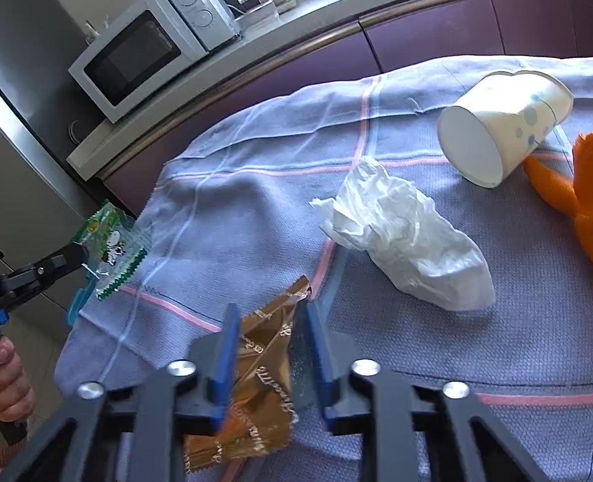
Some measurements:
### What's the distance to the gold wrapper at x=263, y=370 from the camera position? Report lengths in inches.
4.5 in.

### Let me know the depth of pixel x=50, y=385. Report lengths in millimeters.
1015 mm.

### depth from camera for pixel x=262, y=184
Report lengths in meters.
0.262 m.

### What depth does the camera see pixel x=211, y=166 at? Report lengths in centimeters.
33.8 cm.

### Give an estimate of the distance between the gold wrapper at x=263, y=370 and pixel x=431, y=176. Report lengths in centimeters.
16.0 cm.

